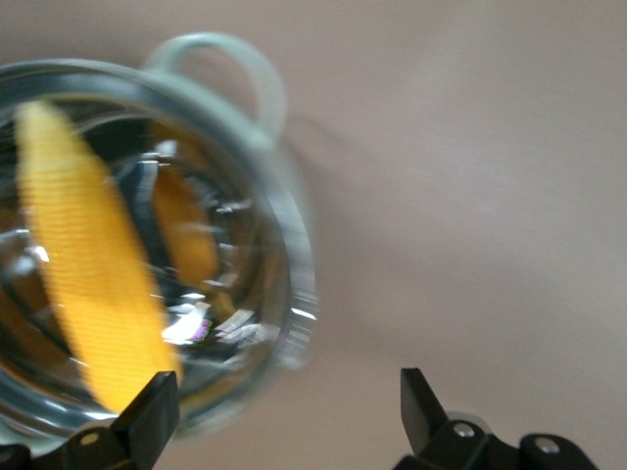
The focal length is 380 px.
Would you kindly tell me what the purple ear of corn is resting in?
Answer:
The ear of corn is actually yellow, and it is resting in a shiny metal pot.
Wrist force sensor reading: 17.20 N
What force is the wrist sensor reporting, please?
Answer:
17.20 N
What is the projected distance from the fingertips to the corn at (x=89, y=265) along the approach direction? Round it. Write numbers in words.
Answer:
Four centimetres.
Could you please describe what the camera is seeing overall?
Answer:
A yellow ear of corn lies in a shiny metal pot with a pale green-blue handle, which sits on a plain beige surface. Two black gripper fingers show at the bottom edge, and the pot looks blurred, as if the camera was moving.
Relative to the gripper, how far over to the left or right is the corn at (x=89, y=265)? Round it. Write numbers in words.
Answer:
Eleven centimetres to the left.
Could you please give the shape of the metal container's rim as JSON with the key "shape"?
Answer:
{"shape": "round"}
